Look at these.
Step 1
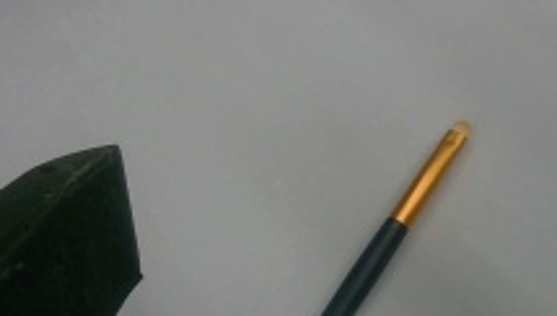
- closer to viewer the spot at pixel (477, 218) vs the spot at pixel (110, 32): spot at pixel (477, 218)
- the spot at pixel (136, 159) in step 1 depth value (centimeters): 19.4
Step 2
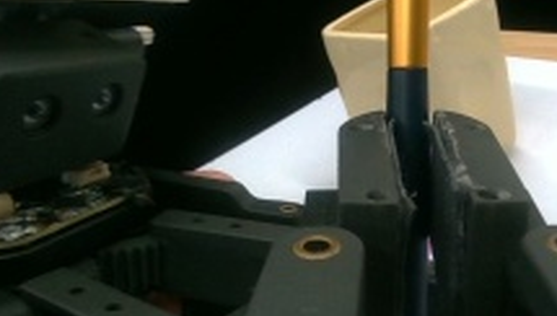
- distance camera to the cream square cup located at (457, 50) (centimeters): 29.3
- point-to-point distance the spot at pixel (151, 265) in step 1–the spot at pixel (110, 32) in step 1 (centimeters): 9.1
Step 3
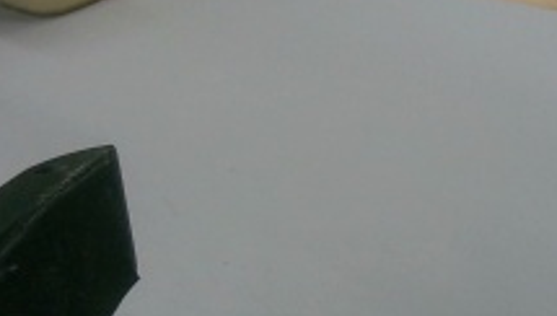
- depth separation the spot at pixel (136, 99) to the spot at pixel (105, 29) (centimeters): 8.9
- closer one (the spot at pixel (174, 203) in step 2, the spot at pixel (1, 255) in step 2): spot at pixel (1, 255) in step 2
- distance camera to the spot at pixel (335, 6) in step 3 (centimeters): 42.1
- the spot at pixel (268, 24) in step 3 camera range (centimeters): 40.1
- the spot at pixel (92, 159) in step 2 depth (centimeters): 16.5
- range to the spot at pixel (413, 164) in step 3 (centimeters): 25.2
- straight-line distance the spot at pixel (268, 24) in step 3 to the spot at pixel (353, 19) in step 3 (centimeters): 6.0
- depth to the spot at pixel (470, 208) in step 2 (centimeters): 7.4
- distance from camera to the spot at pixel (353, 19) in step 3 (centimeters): 39.7
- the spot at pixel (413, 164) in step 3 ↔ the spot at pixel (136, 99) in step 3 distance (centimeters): 16.3
